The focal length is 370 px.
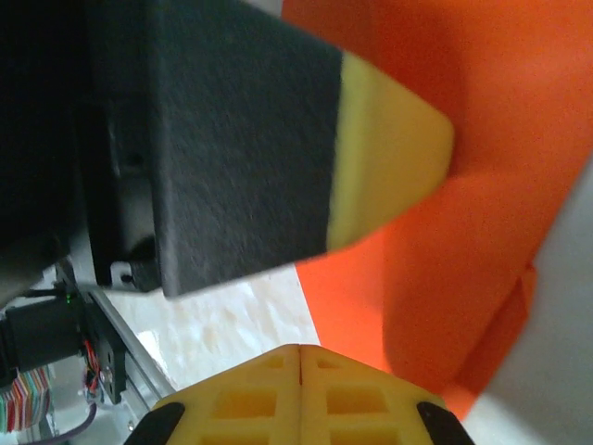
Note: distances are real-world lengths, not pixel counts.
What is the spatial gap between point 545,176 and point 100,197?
91mm

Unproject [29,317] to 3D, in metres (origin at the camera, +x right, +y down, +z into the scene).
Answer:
(-0.247, 0.084, 0.333)

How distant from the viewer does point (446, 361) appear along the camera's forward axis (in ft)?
0.321

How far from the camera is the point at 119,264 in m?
0.080

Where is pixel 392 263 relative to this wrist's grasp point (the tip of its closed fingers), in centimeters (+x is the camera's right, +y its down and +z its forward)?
(2.7, -2.5, 1.2)

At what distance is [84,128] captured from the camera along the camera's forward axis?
2.64 inches

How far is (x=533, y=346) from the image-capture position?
0.268 ft

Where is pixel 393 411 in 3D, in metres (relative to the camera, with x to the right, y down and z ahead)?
(0.017, 0.032, 0.062)

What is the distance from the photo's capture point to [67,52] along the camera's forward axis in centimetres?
6.2

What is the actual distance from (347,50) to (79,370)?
21.17 inches

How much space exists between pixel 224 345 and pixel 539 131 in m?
0.160

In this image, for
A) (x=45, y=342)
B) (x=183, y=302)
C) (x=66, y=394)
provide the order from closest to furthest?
(x=183, y=302)
(x=45, y=342)
(x=66, y=394)

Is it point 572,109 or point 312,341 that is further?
point 312,341

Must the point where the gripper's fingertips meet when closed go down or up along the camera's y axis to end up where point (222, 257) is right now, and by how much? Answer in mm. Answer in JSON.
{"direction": "up", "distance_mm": 29}

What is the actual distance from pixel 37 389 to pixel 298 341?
0.769 metres

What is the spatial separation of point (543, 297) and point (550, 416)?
2.8cm

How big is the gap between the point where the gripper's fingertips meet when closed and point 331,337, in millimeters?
37

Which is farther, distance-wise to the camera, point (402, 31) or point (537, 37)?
point (402, 31)

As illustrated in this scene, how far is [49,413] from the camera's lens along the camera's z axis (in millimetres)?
739

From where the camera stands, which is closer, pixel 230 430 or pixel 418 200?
pixel 230 430

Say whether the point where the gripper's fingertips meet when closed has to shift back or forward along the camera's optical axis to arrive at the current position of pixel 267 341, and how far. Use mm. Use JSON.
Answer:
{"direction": "forward", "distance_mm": 63}

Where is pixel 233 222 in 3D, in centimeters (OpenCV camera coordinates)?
(-1.2, -0.1, 6.7)

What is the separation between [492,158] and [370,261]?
45mm

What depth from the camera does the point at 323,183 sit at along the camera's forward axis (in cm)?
6.5

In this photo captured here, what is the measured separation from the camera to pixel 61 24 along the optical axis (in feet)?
0.197

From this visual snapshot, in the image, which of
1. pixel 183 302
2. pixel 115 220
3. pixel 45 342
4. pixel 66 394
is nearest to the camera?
pixel 115 220

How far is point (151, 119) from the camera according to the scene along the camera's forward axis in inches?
2.43
